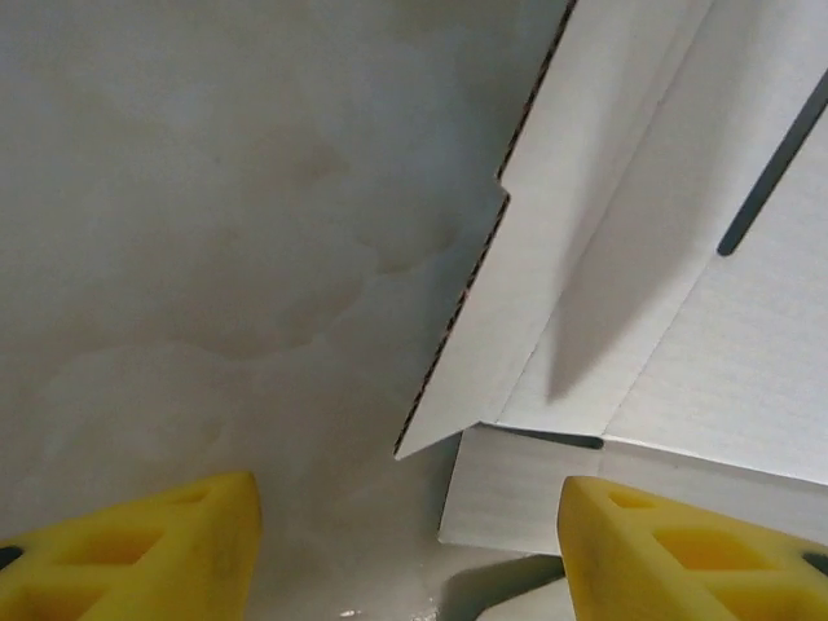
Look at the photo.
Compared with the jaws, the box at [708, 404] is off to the right.
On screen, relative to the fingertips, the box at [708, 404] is higher.
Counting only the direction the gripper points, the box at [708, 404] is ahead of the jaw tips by 3.2 cm.
